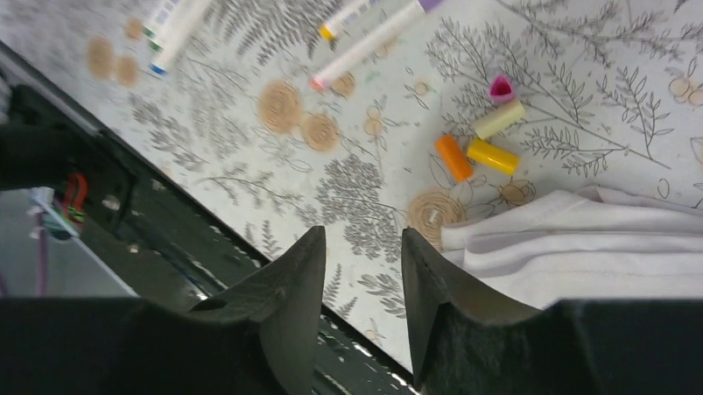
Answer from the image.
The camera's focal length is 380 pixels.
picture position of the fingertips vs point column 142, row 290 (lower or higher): Higher.
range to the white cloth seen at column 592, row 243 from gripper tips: 13.8 cm.
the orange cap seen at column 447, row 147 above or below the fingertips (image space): Above.
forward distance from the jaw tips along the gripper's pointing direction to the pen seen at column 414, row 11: 15.8 cm.
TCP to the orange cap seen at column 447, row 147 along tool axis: 9.2 cm.
